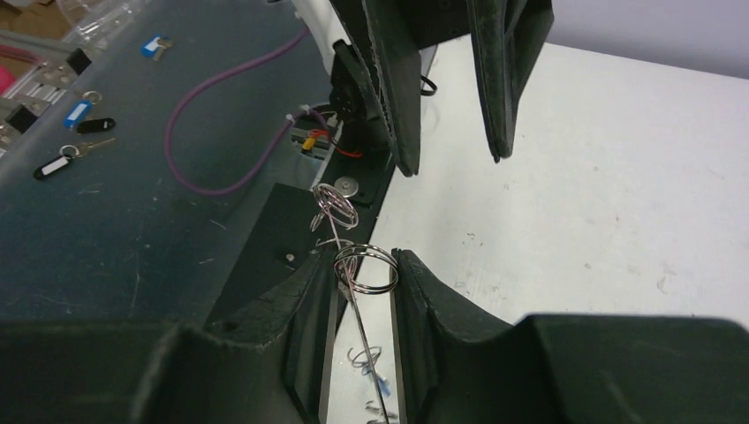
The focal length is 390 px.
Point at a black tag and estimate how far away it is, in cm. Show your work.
Position in the image: (97, 125)
Edges: (76, 128), (115, 123)
Size in pixels = √((115 - 76)² + (128 - 123)²) = 39 px
Actual size ≈ 5.5 cm
Distance from the camera = focal length · actual size / size in pixels = 390 · 5.5 / 39 = 55.0 cm
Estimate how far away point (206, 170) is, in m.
0.490
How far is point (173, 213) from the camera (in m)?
0.460
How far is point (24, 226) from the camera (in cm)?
45.5
